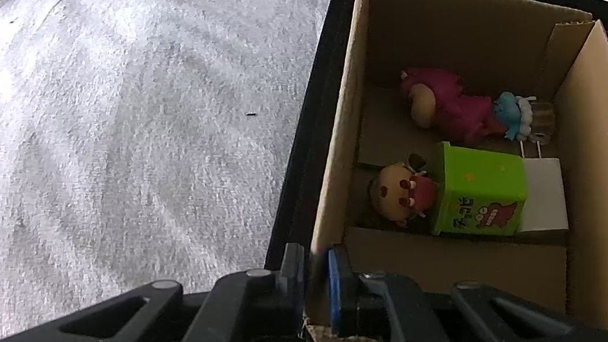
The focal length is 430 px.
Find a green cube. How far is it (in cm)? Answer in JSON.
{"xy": [482, 185], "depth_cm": 18.7}
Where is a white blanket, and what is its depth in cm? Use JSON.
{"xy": [60, 141], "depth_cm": 27.7}
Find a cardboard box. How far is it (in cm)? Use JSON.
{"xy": [524, 47], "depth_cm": 22.2}
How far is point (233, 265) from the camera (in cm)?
22.2
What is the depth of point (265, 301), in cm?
9.7
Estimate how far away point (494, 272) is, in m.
0.196
